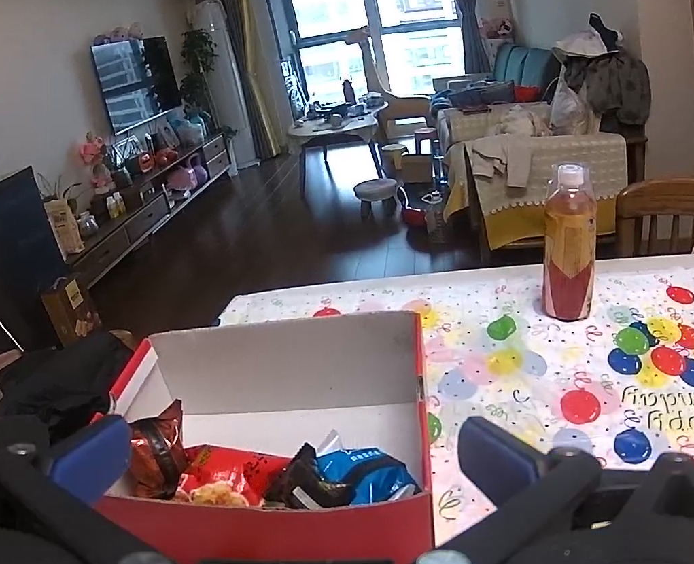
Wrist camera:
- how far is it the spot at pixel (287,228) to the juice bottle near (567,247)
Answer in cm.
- Roughly 270 centimeters
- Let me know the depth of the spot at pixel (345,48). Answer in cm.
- Roughly 470 centimeters
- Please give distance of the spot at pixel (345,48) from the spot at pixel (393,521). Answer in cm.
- Roughly 506 centimeters
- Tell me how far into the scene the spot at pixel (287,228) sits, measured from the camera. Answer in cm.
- Roughly 316 centimeters
